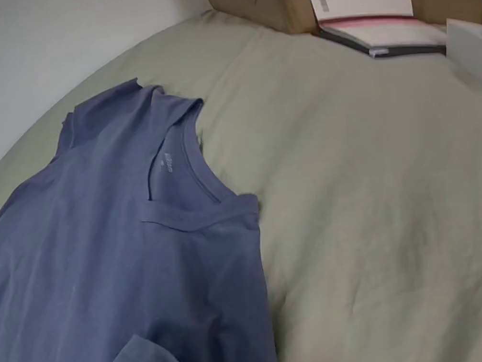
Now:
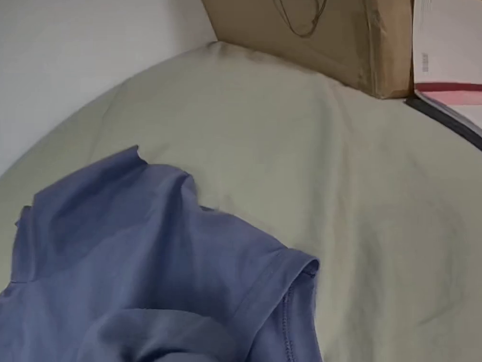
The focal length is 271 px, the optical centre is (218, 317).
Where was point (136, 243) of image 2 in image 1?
[130, 116]
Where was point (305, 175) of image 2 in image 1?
[218, 76]
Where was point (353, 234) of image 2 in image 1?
[230, 92]
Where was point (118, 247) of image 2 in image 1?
[121, 121]
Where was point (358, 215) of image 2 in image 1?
[236, 85]
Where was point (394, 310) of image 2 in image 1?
[238, 111]
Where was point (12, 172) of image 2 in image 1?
[49, 114]
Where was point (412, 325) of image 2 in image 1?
[246, 114]
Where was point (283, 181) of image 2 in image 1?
[206, 81]
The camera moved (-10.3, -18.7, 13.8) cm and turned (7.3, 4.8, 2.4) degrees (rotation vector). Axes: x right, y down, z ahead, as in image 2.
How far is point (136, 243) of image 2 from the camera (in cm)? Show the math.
In image 1: (130, 116)
Lens distortion: too large to triangulate
Estimated depth: about 19.5 cm
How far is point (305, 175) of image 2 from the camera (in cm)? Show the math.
In image 1: (218, 76)
Lens distortion: too large to triangulate
Estimated depth: about 18.1 cm
